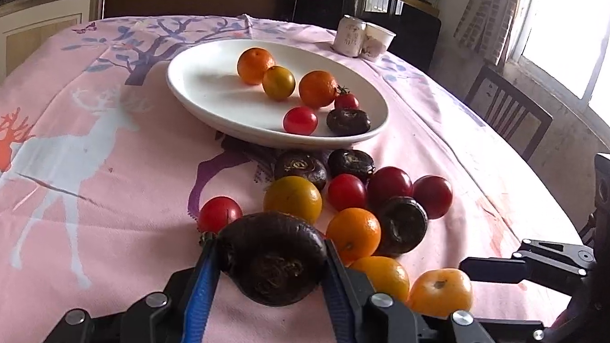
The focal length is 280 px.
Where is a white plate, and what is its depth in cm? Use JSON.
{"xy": [202, 77], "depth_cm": 31.6}
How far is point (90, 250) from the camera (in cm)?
14.2
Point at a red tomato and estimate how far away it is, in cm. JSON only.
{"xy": [432, 190], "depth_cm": 20.5}
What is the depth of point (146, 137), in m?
0.230
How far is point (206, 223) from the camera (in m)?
0.157
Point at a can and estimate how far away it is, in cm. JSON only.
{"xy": [351, 30], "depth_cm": 53.8}
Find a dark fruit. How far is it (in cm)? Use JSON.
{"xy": [273, 256], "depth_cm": 10.3}
